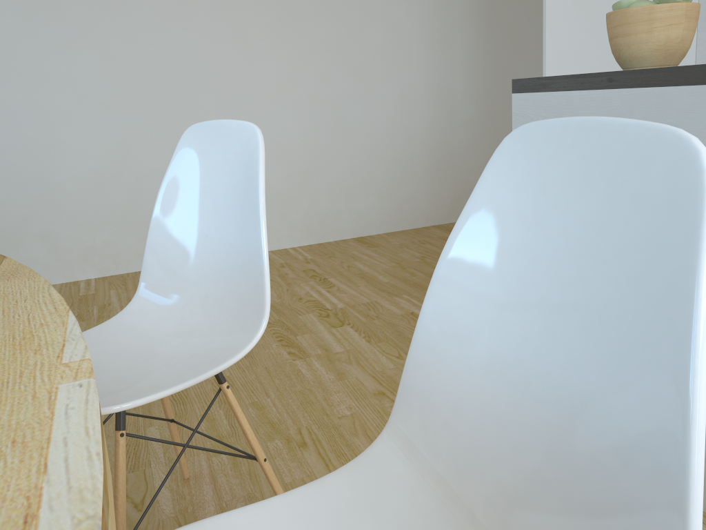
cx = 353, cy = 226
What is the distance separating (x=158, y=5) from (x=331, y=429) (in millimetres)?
2653

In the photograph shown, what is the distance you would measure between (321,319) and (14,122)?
2001 mm

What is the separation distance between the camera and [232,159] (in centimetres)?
129

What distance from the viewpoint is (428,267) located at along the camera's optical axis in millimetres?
3303

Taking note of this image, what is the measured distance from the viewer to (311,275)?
3.30m

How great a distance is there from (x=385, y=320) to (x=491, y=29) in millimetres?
2551

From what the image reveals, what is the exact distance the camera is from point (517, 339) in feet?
2.05

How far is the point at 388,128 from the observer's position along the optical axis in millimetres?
4059

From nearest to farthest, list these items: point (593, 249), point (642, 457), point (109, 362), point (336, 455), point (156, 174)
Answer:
point (642, 457), point (593, 249), point (109, 362), point (336, 455), point (156, 174)

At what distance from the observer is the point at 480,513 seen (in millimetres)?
635

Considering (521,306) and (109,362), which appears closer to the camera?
(521,306)

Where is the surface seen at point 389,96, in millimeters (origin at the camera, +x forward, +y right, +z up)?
(4021, 239, 852)

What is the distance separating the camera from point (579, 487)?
52 centimetres

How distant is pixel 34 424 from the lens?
42 cm

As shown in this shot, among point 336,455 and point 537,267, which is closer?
point 537,267

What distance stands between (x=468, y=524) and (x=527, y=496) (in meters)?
0.09

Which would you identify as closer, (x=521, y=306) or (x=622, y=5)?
(x=521, y=306)

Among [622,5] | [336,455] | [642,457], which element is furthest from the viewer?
[336,455]

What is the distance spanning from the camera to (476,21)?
4170 millimetres

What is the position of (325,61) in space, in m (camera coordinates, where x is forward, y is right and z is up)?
(3.82, -0.17, 1.03)

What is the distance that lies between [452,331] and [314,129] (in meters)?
3.27

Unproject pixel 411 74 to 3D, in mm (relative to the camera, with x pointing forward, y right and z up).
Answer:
(4053, 387, 1010)

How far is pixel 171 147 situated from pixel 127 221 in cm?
50
